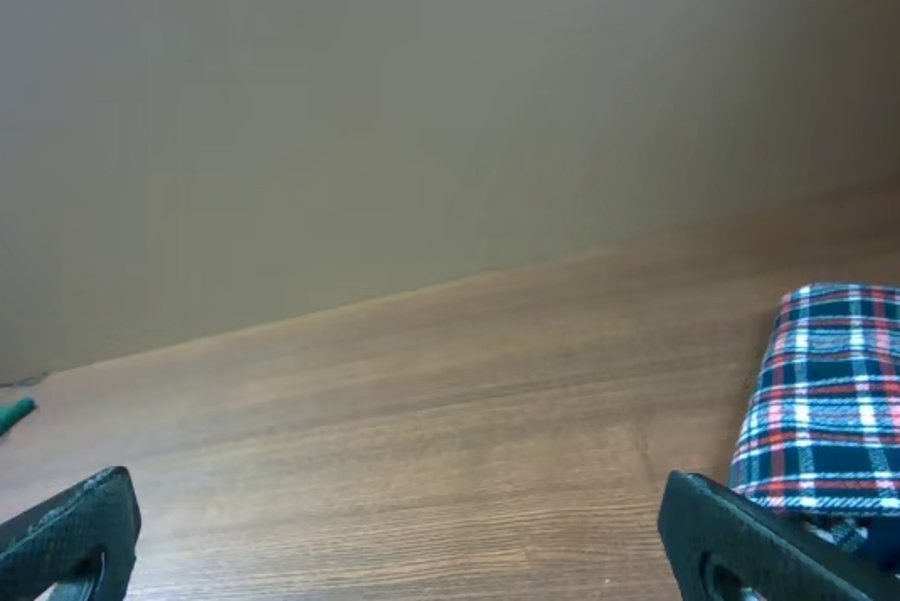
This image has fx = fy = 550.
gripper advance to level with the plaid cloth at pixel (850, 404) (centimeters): 15.9
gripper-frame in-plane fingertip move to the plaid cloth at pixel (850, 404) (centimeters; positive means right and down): +22.4, +9.5
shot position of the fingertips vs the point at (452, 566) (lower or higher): higher
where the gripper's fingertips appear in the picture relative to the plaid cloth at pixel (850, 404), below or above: below
